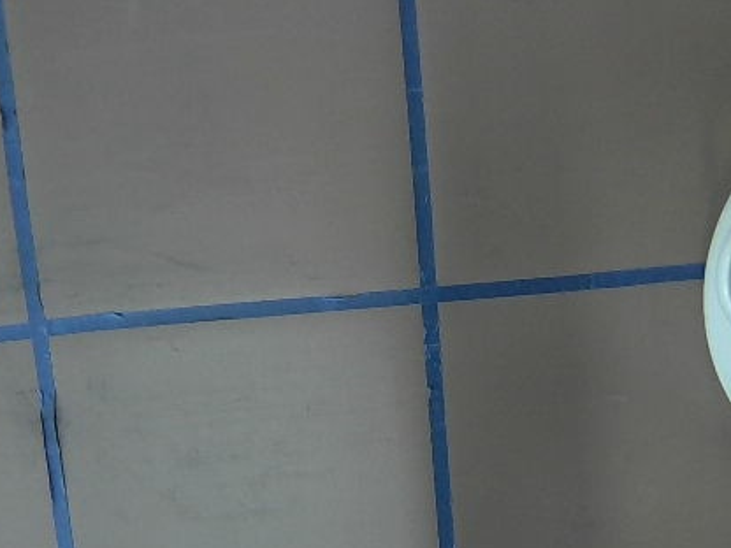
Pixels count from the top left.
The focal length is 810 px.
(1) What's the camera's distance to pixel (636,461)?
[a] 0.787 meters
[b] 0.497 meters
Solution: b
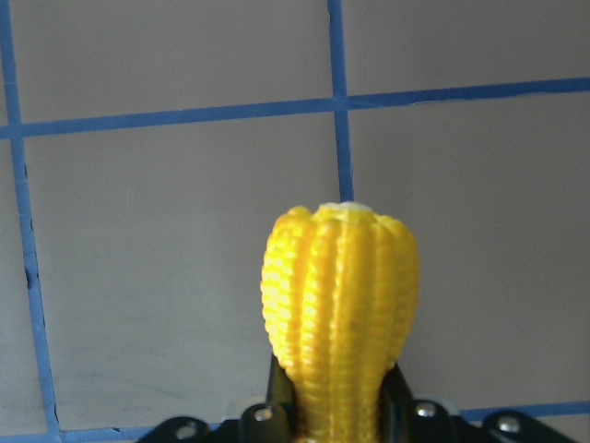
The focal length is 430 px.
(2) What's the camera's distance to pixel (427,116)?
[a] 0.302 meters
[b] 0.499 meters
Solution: a
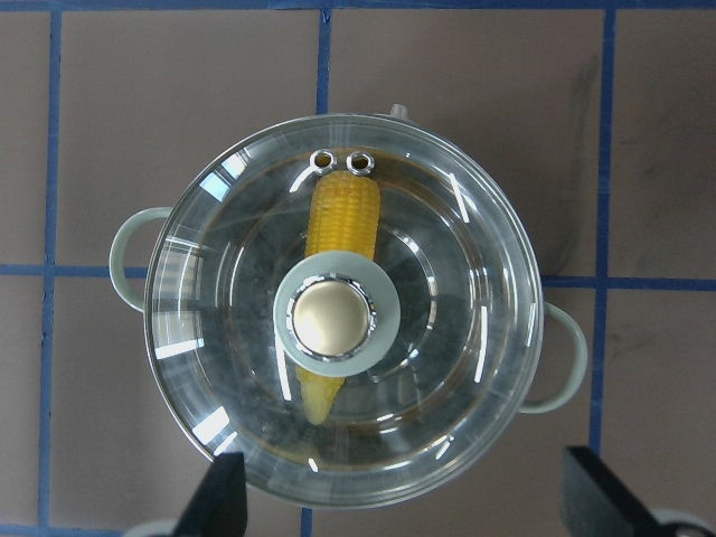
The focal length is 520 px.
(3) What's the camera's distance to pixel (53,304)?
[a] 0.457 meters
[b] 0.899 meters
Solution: a
